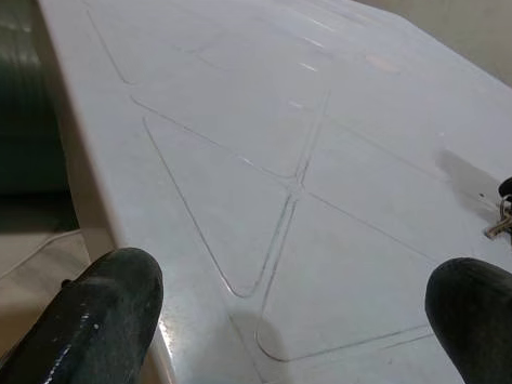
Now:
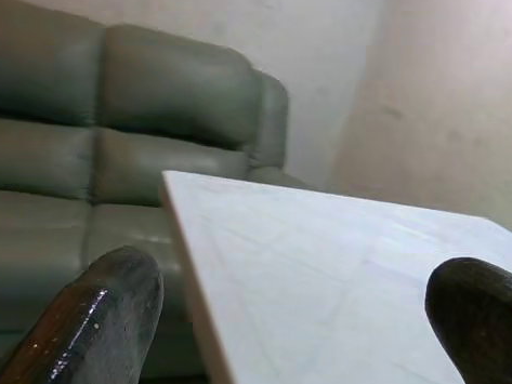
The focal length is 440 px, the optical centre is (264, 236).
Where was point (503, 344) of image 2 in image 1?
on the gripper
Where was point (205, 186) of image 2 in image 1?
out of view
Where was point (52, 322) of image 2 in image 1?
on the gripper
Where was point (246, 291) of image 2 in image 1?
[102, 26]
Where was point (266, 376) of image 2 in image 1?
[110, 93]
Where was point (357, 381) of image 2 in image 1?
[223, 110]
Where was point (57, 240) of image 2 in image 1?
out of view
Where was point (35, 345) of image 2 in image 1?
on the gripper
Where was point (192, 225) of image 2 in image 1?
out of view
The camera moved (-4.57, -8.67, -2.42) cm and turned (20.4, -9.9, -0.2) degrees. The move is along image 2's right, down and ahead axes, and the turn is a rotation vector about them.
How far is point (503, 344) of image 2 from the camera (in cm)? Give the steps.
In image 1: it moves with the camera, so can't triangulate
Depth by eye ≈ 7.6 cm
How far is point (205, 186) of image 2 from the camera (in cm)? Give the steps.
In image 1: out of view, so can't triangulate
Depth by eye ≈ 74.5 cm
